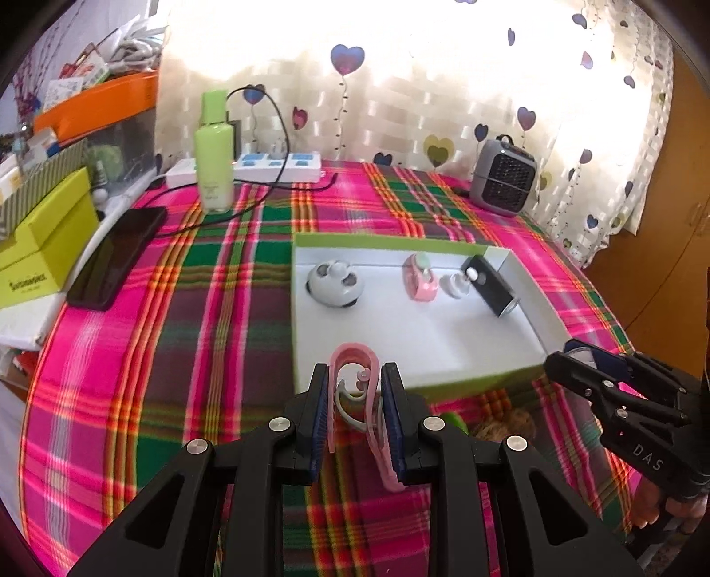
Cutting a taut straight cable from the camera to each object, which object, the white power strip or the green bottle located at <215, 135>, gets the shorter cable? the green bottle
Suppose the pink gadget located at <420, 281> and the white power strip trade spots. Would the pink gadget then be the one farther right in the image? no
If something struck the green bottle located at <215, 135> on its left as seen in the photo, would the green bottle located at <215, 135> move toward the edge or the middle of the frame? the middle
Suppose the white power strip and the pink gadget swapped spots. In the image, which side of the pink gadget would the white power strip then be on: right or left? right
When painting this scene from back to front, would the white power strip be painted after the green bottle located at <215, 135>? no
